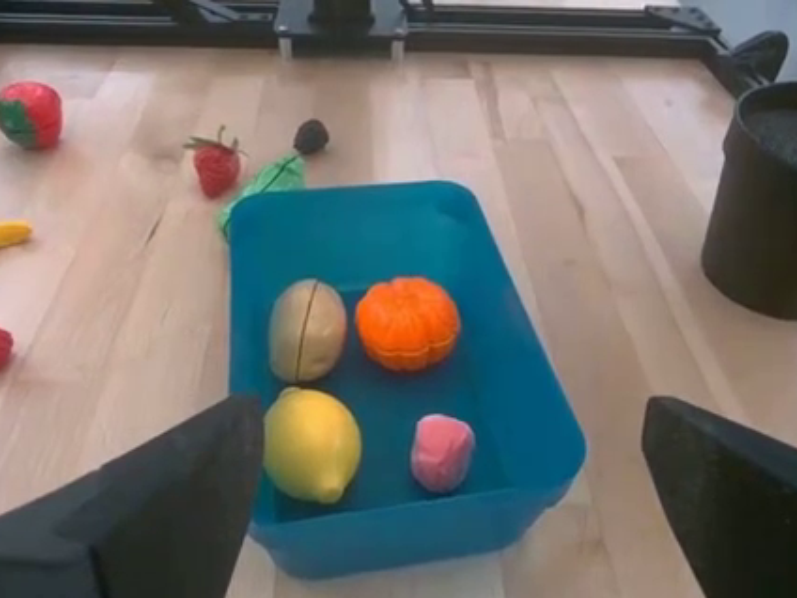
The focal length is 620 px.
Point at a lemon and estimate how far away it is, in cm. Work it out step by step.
Pixel: (311, 429)
Edges: (310, 500), (314, 391)
Apparent size = sqrt((314 - 310)^2 + (500 - 391)^2) = 109 px
Actual size: about 4.5 cm
Distance from the camera = focal length * actual size / apparent size = 620 * 4.5 / 109 = 25.6 cm
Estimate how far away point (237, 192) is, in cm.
43.2
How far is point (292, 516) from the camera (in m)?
0.264
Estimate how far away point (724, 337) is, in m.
0.357
